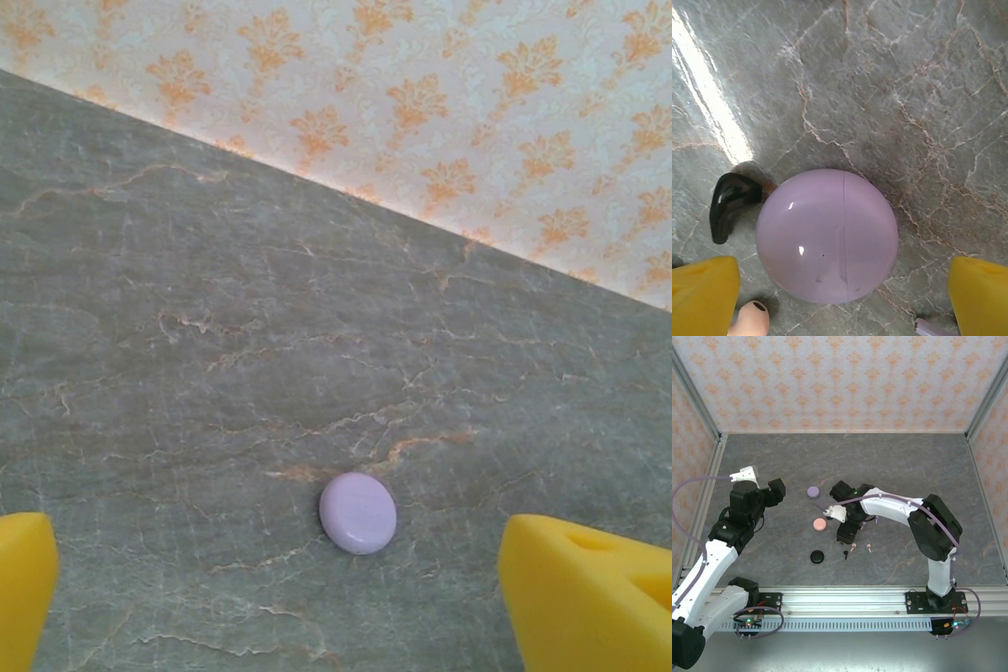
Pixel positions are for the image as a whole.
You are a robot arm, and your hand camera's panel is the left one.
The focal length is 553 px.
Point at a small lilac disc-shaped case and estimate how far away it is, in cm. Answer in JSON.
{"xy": [359, 513], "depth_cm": 33.2}
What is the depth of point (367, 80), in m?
0.493
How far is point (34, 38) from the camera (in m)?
0.493
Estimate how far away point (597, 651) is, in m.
0.067
